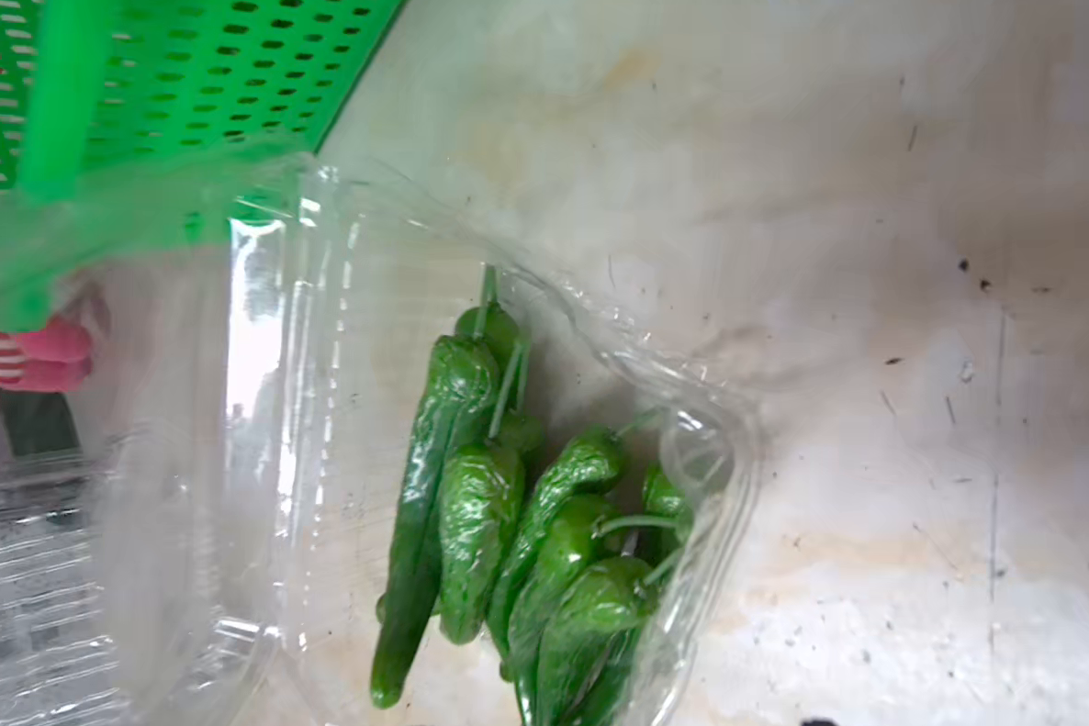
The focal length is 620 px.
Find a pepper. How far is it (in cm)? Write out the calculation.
Position in the image: (460, 366)
Edges: (380, 707), (472, 339)
Size in pixels = sqrt((472 - 380)^2 + (707 - 339)^2) = 379 px
True size ≈ 11.7 cm
Depth = focal length * true size / size in pixels = 620 * 11.7 / 379 = 19.1 cm
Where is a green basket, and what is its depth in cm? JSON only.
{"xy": [221, 4], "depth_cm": 16.1}
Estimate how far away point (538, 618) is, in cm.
18.0
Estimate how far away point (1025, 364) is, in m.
0.130
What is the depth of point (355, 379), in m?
0.272
